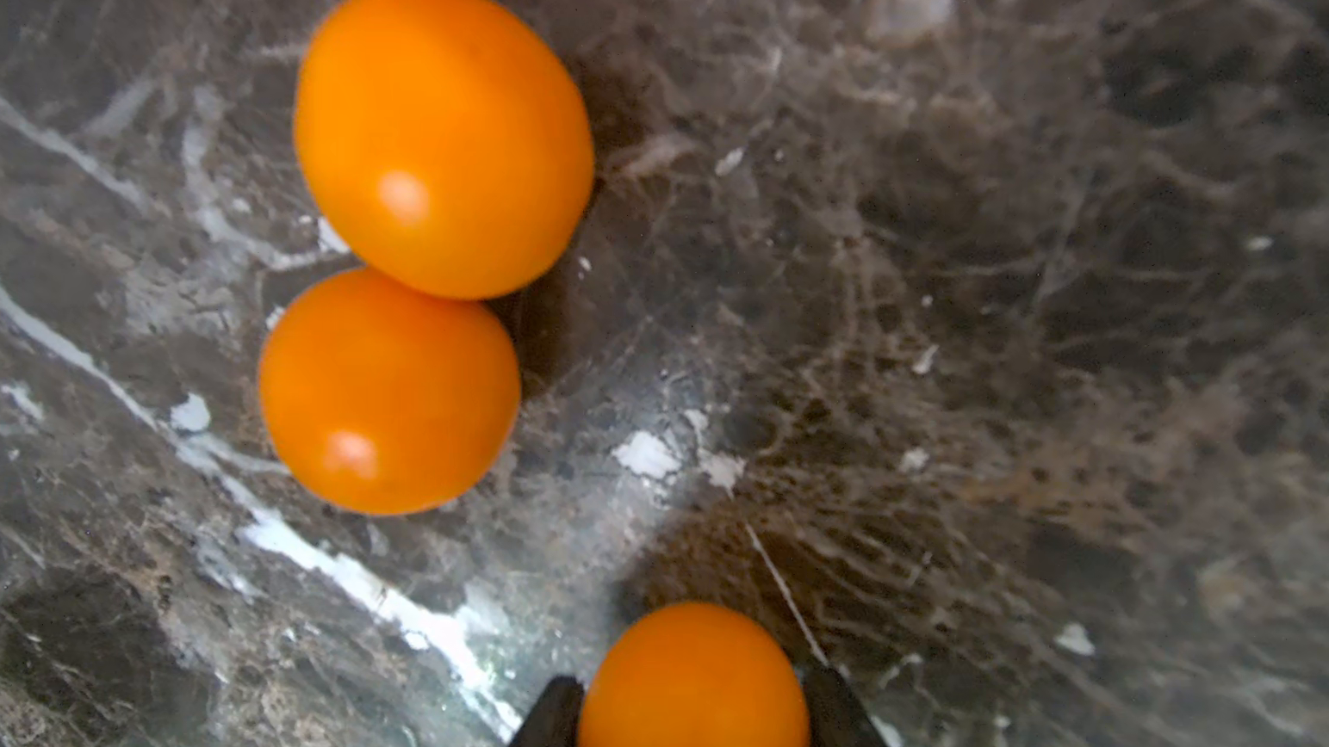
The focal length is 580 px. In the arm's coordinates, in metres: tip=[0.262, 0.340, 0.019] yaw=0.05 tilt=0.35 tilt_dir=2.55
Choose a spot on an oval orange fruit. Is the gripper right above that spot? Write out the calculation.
Oval orange fruit: pixel (692, 743)
Where the gripper would land: (697, 706)
Offset right in the image: about 0.005 m
Offset up in the image: about 0.014 m (measured parallel to the ground, though from here the point appears below the landing spot)
Image right, in the arm's axes = (cos(yaw), sin(yaw)) = (cos(0.05), sin(0.05)) = (0.999, 0.050)
Image up, in the arm's axes = (-sin(yaw), cos(yaw)) = (-0.050, 0.999)
Move = offset right * image right + offset up * image up = 0.005 * (0.999, 0.050) + 0.014 * (-0.050, 0.999) = (0.004, 0.014) m
New position = tip + move = (0.262, 0.340) + (0.004, 0.014) = (0.266, 0.354) m
Distance to move = sqrt(0.004^2 + 0.014^2) = 0.015 m
Lined up (within 0.02 m)? 0.015 < 0.02, so yes
